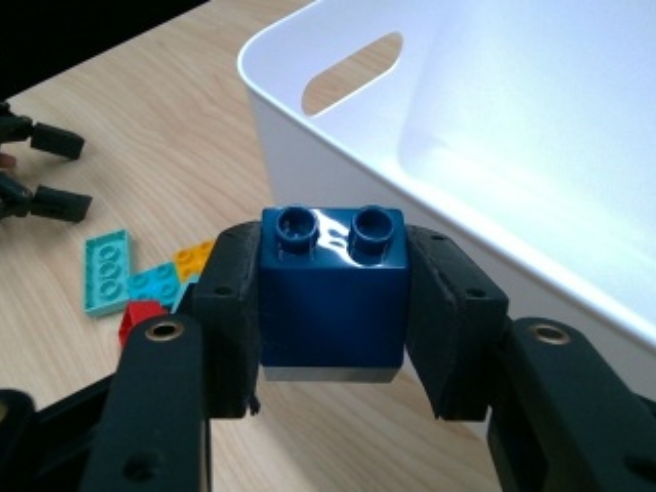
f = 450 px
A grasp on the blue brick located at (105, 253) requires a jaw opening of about 33 millimeters.
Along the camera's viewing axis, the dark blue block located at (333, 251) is 96 millimeters out.
